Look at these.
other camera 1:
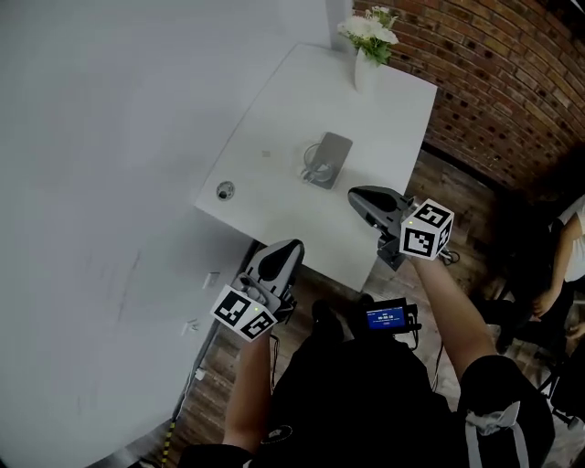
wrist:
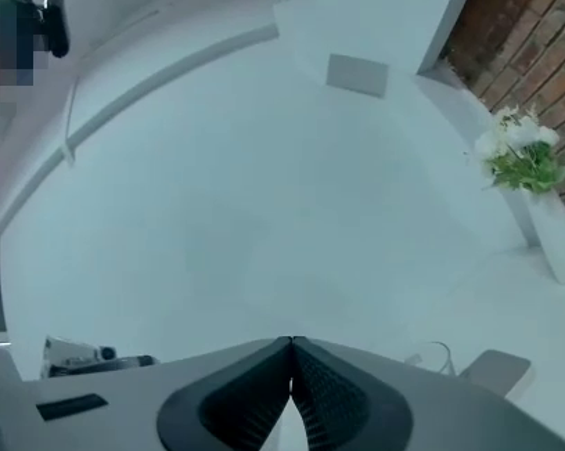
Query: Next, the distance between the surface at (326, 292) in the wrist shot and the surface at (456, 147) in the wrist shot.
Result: 58.0 cm
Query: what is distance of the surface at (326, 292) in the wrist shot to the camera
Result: 54.0 cm
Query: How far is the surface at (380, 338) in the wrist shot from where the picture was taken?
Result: 49.4 cm
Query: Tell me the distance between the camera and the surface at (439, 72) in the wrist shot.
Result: 51.2 cm
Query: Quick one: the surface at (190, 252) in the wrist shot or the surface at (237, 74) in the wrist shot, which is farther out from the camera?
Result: the surface at (237, 74) in the wrist shot
